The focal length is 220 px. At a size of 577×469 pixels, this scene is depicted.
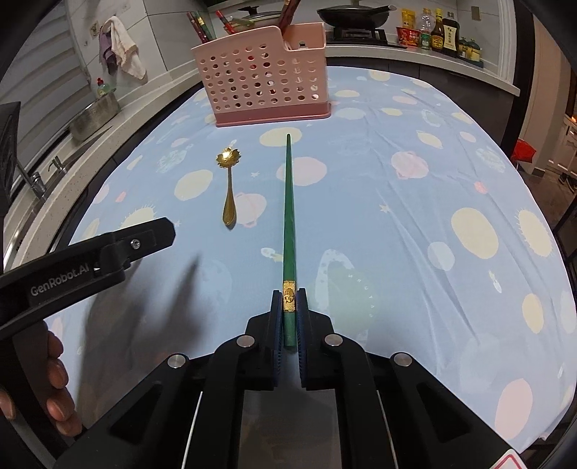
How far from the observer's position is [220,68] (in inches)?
9.07

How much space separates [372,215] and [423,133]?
176mm

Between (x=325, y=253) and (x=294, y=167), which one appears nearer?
(x=325, y=253)

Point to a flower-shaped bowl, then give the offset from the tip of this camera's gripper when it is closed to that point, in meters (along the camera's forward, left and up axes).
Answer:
(228,158), offset (0.110, 0.072, 0.134)

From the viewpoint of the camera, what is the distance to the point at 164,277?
163 mm

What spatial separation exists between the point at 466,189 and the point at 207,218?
0.255m

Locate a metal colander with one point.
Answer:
[94, 115]

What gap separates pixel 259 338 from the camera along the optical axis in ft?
0.260

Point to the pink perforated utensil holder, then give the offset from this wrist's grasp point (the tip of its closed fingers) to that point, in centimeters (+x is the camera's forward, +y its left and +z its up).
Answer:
(263, 83), offset (11.6, 3.7, 25.1)

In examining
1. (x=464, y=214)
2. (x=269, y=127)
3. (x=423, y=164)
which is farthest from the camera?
(x=269, y=127)

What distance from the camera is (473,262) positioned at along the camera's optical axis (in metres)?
0.127

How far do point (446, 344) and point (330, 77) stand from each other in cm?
52.8

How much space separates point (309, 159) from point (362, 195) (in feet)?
0.241

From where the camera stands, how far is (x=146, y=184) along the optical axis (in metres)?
0.253

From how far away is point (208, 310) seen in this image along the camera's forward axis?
14.2cm

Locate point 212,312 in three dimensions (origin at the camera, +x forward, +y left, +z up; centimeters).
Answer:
(14.0, 5.2, -4.7)

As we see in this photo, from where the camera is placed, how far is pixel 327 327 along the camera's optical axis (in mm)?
86

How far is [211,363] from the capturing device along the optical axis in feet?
0.201

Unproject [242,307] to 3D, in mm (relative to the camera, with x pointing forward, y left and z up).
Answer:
(140, 31, -42)

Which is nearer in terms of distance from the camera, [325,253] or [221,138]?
[325,253]
